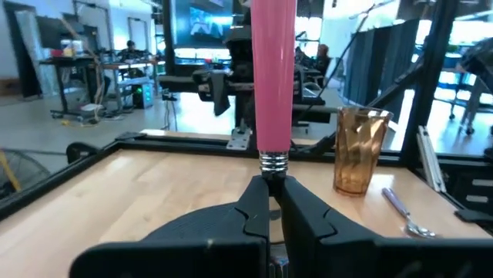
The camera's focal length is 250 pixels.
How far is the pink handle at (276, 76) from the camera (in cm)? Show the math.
Real size ≈ 1.5 cm
Endpoints: (254, 76), (293, 76)
Apparent size = 293 - 254 = 39 px
Depth = focal length × real size / apparent size = 250 × 1.5 / 39 = 9.6 cm
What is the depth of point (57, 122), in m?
3.833
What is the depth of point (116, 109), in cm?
448.5
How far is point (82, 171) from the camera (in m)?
0.518
